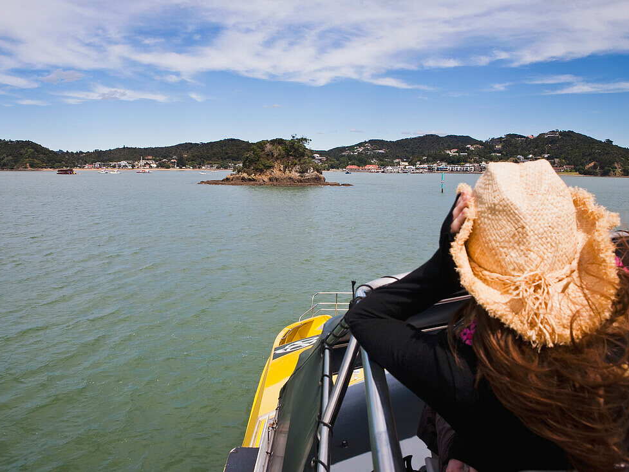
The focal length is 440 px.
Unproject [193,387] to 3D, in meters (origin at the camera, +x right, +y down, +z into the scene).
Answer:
(-2.03, 2.55, 7.42)

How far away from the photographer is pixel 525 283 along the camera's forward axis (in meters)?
1.10

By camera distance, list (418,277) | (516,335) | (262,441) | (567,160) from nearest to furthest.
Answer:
1. (516,335)
2. (418,277)
3. (262,441)
4. (567,160)

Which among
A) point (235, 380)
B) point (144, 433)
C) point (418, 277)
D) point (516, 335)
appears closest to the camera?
point (516, 335)

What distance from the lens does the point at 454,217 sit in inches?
50.5

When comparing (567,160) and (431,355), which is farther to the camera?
(567,160)

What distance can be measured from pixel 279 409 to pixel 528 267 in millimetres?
2170

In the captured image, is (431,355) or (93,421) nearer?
(431,355)

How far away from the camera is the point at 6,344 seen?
897 cm

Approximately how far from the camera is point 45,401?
275 inches

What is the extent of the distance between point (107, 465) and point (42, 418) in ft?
5.54

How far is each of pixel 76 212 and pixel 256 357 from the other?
1227 inches

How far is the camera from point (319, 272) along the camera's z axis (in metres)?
15.8

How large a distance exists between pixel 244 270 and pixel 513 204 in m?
14.8

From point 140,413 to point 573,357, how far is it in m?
6.95

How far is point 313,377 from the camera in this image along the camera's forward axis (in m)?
2.33

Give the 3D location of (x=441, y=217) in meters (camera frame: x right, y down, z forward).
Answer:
(10.26, -1.49, 35.91)

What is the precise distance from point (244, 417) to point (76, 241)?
16985 mm

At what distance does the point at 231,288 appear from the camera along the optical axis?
513 inches

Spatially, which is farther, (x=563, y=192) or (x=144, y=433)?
(x=144, y=433)

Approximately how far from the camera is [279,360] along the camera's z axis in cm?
483

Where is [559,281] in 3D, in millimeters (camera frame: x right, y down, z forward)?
(607, 113, 1108)

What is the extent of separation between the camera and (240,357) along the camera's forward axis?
8525 millimetres
